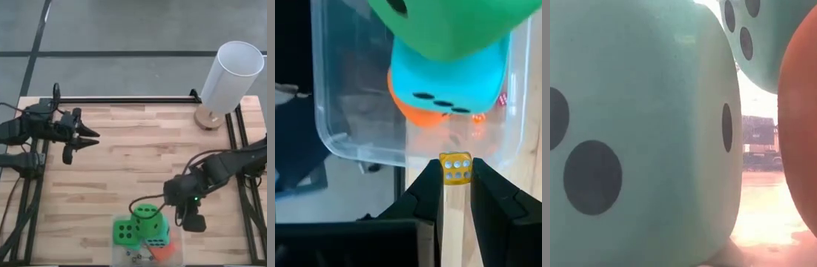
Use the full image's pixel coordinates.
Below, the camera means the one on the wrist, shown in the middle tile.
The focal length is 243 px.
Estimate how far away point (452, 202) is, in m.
0.352
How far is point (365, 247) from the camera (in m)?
0.034
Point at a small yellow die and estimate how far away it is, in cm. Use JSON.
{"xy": [454, 168], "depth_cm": 10.4}
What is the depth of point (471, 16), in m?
0.095
